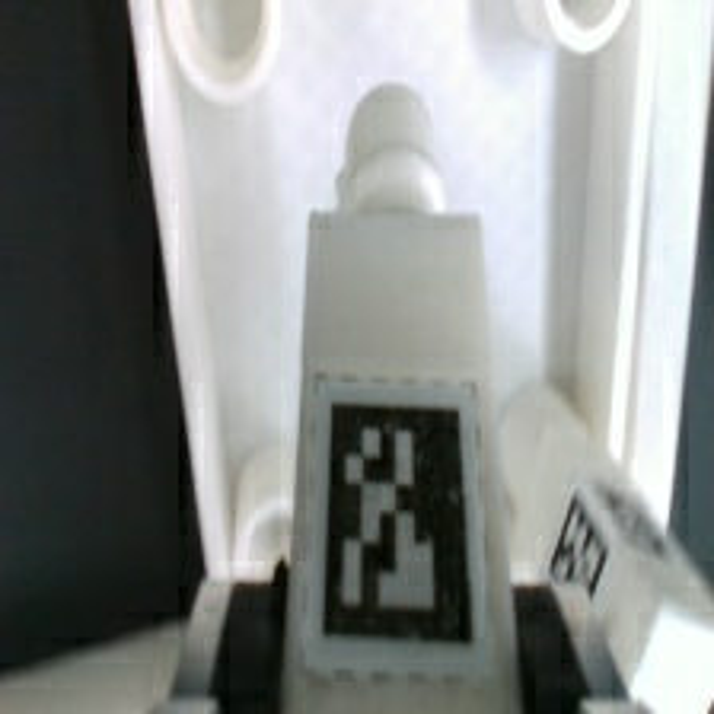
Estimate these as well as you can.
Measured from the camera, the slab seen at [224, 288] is 19.0 cm away.
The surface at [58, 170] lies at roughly 17.5 cm from the camera.
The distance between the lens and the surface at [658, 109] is 17.6 cm.
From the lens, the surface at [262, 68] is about 17.1 cm away.
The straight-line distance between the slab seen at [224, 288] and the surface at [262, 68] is 4.8 cm.
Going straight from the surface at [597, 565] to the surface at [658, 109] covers 9.1 cm.
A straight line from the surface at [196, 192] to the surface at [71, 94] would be 4.3 cm long.
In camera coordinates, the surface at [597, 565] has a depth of 16.6 cm.
